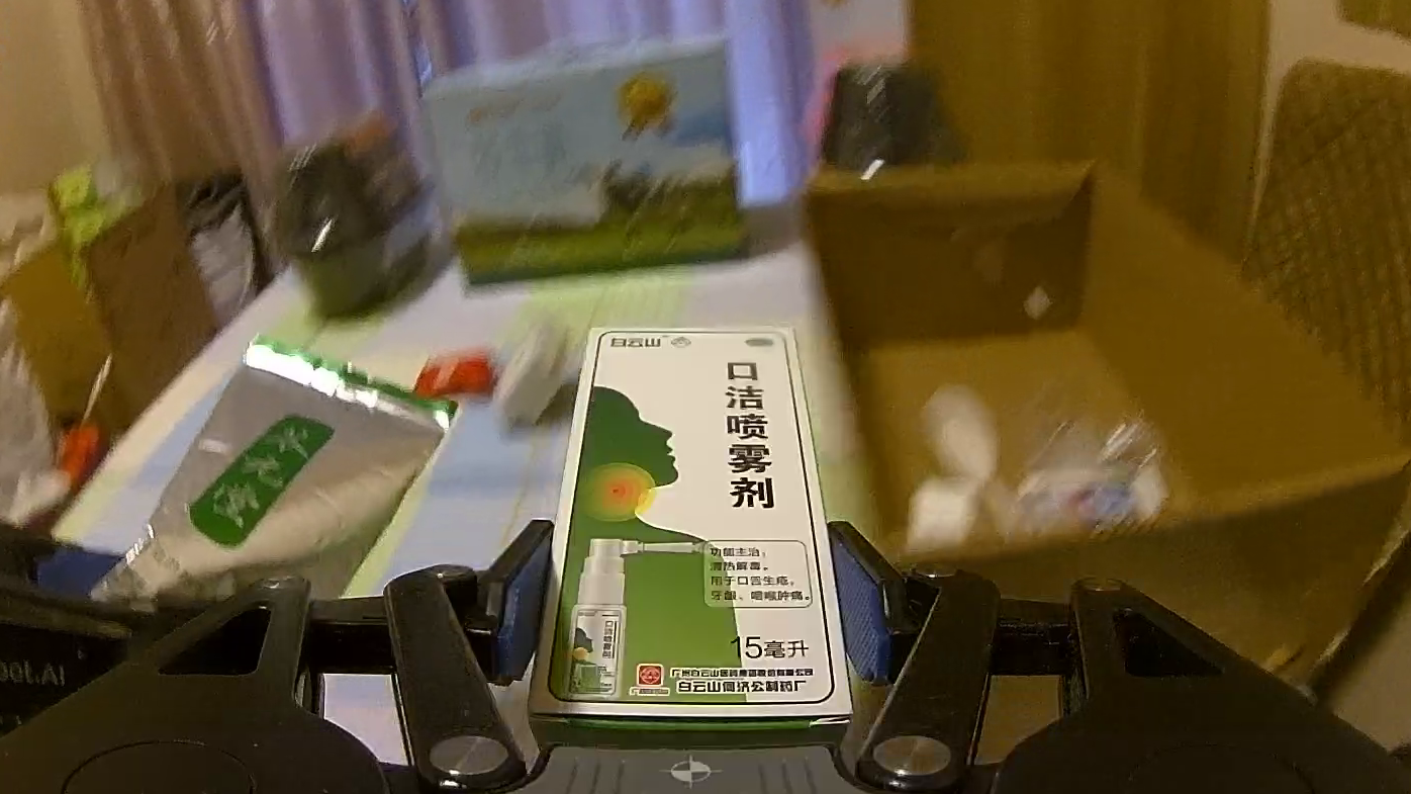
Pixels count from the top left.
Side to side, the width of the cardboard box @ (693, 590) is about 5 centimeters.
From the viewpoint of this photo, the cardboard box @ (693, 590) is 12 centimeters away.
